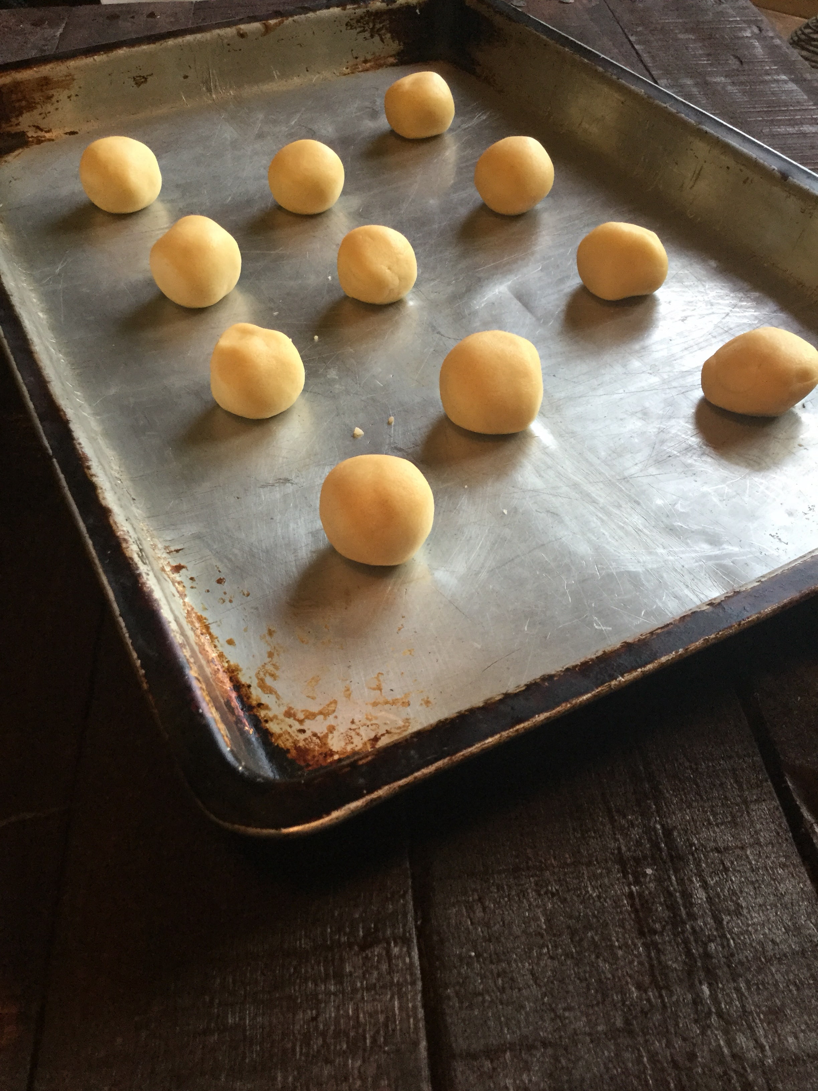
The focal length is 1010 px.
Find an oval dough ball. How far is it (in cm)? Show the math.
Pixel: (376, 508)
Edge pixels: (321, 487), (429, 530)
Span in the image = √((429 - 321)² + (530 - 487)²) = 116 px
True span ≈ 3.5 cm
Depth = focal length × true span / span in the image = 1010 × 3.5 / 116 = 30.5 cm
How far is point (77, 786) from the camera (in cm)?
28.5
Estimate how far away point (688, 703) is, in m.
0.298
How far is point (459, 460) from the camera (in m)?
0.344
